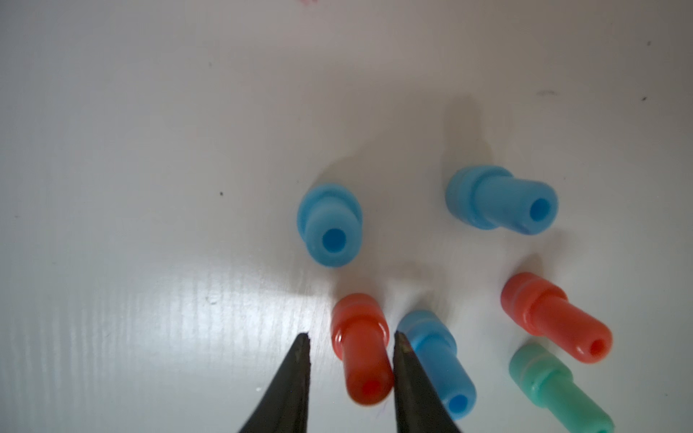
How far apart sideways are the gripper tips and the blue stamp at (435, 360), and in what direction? 3.4cm to the right, approximately.
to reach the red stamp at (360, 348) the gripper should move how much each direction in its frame 0.3cm to the right, 0.5cm up and 0.3cm back.
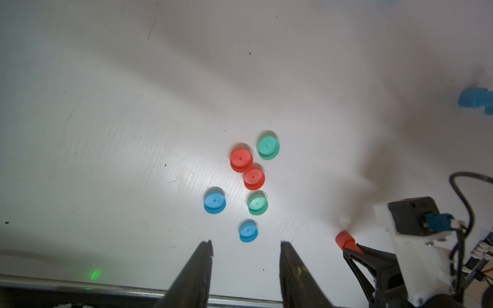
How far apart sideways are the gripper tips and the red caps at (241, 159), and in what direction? 0.5cm to the left, approximately.
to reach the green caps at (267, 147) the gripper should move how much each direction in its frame 2.6cm to the right, 0.4cm up and 12.0cm forward.
